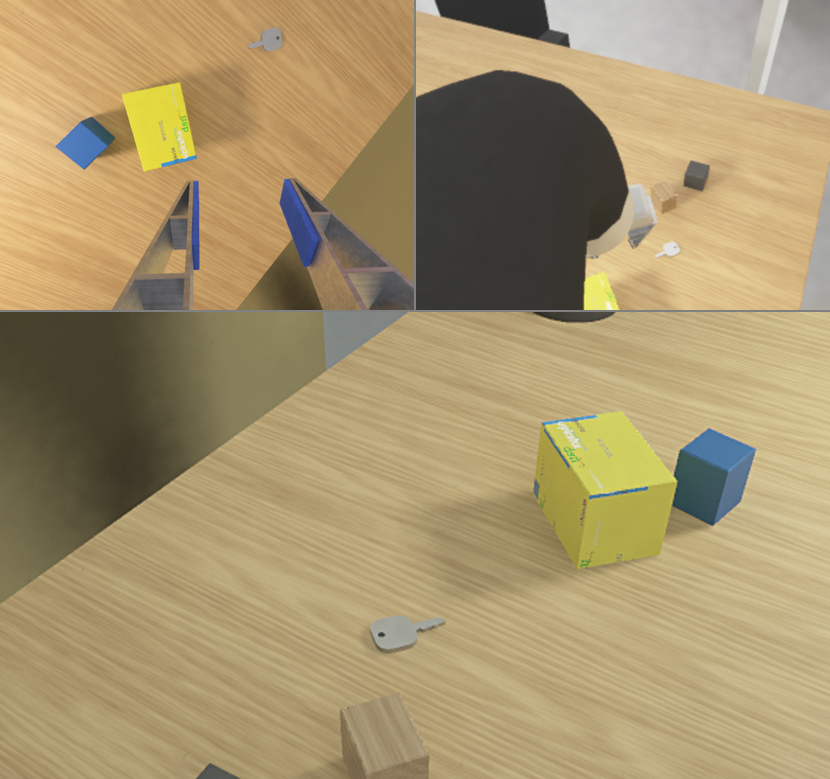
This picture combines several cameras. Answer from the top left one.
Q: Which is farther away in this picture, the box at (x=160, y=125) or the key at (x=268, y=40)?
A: the key
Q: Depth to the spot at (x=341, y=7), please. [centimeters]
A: 30.8 cm
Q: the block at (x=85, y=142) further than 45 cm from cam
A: no
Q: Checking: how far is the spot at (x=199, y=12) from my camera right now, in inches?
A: 11.0 in
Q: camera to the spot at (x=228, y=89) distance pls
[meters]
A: 0.307 m
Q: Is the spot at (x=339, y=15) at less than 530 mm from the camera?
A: yes
